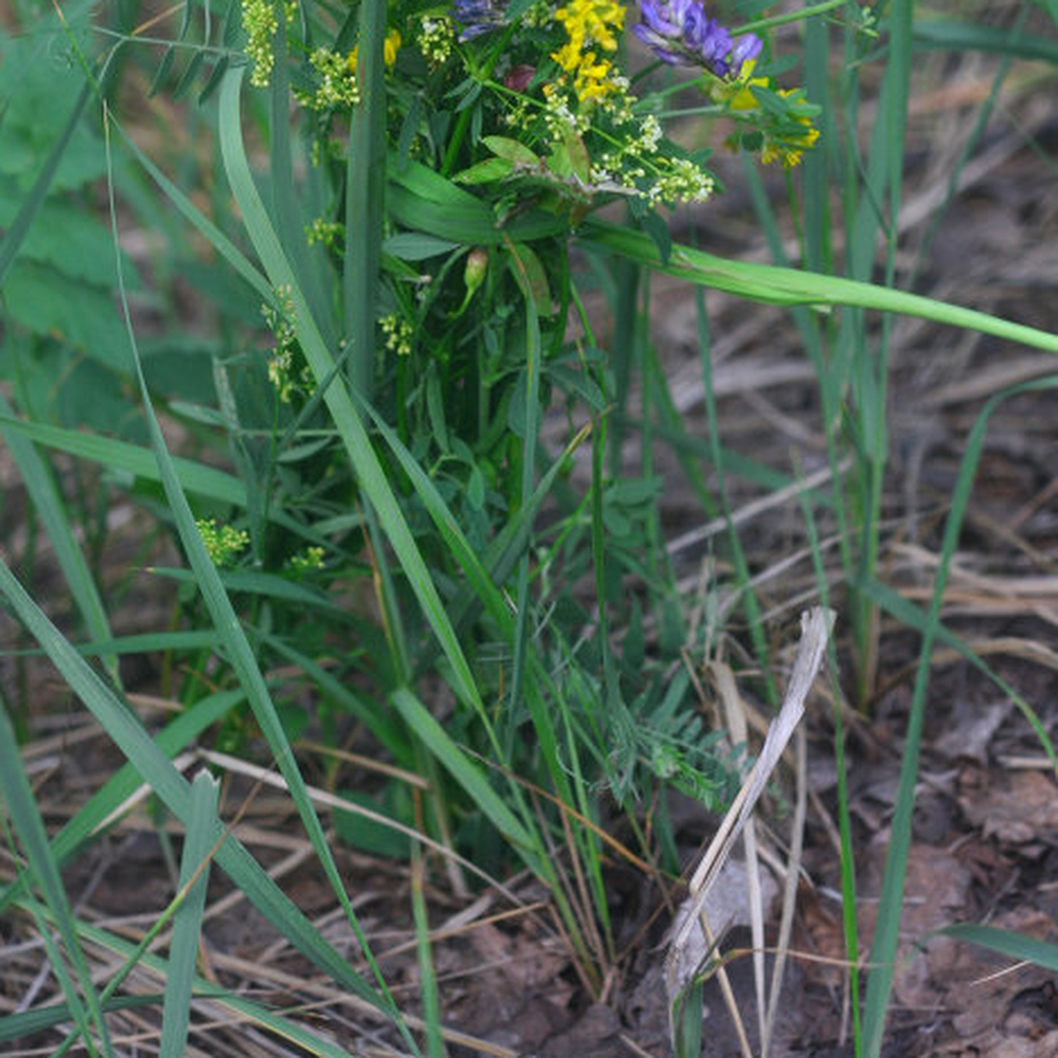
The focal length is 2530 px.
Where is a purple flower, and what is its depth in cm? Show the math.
Position in the image: (690, 32)
Opposite edges: (638, 3), (747, 62)
Size in the image = √((747 − 638)² + (62 − 3)²) = 124 px
Physical size ≈ 2.9 cm
Depth = focal length × physical size / size in the image = 2530 × 2.9 / 124 = 59.2 cm
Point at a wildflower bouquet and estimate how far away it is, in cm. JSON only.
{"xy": [475, 143], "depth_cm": 61.2}
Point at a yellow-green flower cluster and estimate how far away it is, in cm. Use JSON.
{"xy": [588, 37], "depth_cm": 58.3}
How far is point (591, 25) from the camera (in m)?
0.581
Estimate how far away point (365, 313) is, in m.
0.621
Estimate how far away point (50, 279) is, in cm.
78.3
